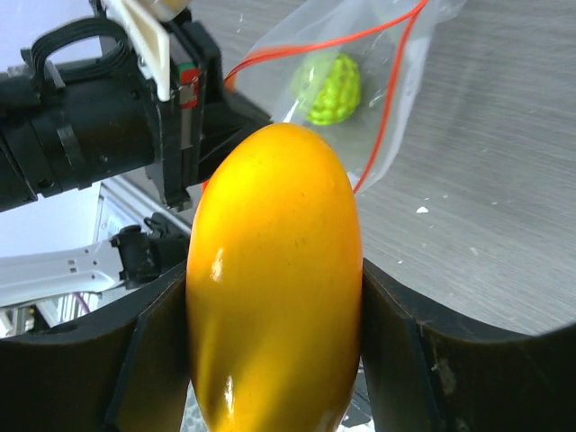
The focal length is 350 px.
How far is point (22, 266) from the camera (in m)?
0.396
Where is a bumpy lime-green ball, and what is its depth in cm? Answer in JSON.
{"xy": [337, 101], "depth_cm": 36.2}
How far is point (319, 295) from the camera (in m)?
0.094
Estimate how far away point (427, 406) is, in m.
0.072
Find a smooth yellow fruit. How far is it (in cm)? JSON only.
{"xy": [274, 278], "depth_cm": 9.3}
